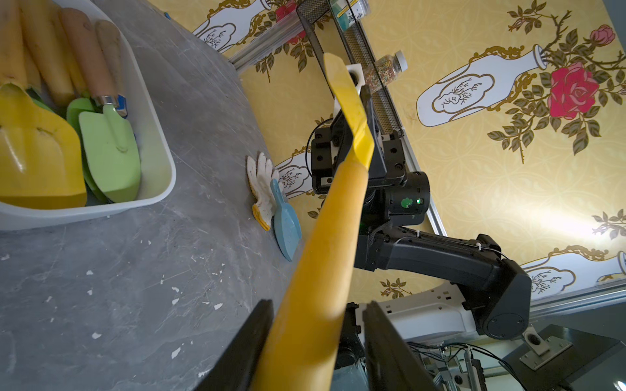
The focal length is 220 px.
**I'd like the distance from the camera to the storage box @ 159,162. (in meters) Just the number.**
0.277

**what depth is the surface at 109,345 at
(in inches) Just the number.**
8.3

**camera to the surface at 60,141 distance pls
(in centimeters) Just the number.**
18.7

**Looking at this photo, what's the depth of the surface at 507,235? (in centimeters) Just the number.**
64.8

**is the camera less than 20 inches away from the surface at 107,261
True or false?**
true

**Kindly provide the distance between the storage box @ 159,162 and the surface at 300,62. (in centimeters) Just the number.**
60.9

